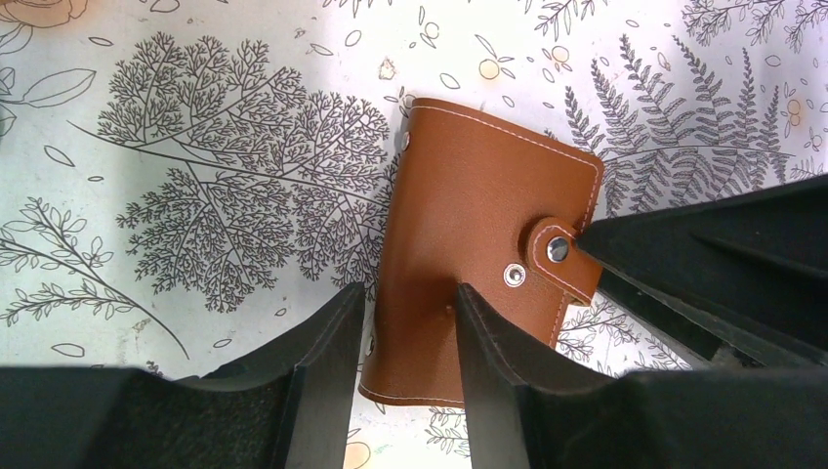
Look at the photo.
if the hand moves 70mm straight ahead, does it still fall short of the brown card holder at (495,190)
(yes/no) no
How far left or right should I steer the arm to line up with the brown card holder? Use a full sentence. Laterally, the brown card holder lies away from the gripper tips by 31mm right.
